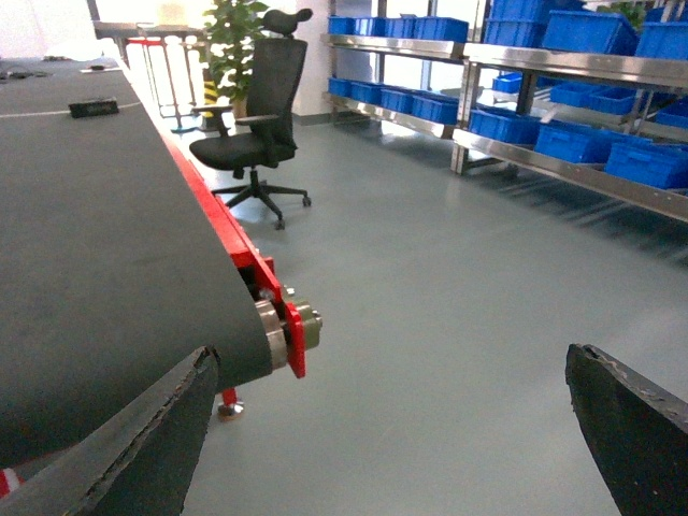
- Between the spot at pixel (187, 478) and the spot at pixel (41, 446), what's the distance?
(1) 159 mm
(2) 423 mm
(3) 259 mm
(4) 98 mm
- (2) 423 mm
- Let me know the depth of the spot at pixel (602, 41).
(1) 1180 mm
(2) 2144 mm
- (2) 2144 mm
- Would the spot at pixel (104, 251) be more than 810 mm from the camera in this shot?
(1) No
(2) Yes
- (1) No
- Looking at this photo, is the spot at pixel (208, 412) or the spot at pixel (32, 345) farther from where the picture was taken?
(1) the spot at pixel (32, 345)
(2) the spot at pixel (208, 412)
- (1) the spot at pixel (32, 345)
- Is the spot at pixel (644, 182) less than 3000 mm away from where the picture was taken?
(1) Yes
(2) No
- (1) Yes
